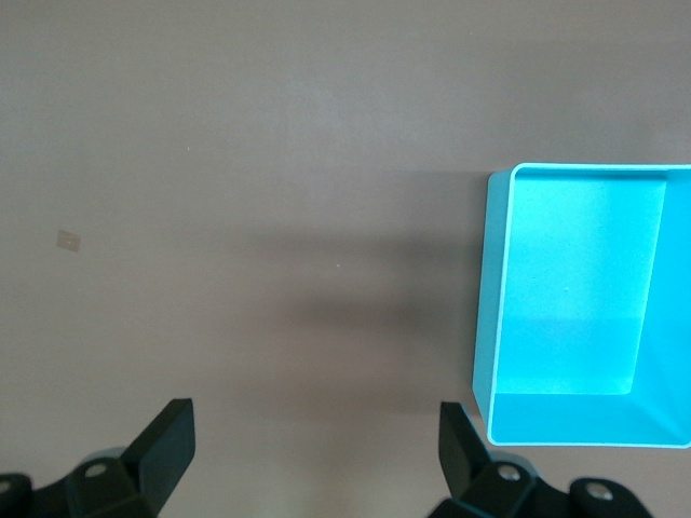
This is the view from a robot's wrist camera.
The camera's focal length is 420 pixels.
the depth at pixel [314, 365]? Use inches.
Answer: 22.6
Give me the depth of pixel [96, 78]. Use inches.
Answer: 19.8
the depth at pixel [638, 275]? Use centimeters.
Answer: 53.9
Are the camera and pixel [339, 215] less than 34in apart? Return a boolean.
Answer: True
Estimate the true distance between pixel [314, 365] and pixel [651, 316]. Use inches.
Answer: 17.6
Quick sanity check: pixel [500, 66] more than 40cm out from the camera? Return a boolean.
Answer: True
